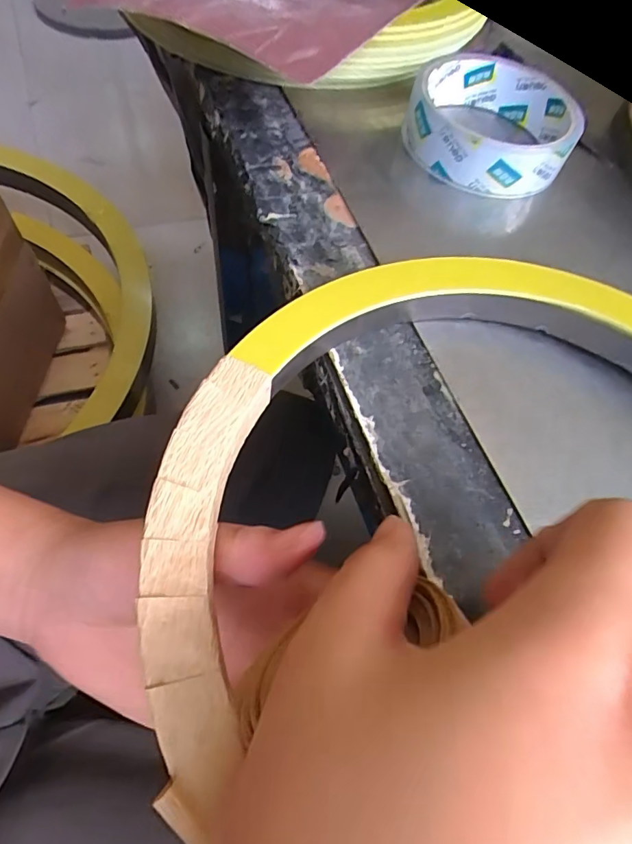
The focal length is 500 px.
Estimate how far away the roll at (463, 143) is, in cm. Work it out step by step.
Endpoints: (401, 127), (584, 127)
Actual span ≈ 9.7 cm
Span in the image = 584 - 401 = 183 px
Distance from the camera = focal length * actual span / span in the image = 500 * 9.7 / 183 = 26.5 cm
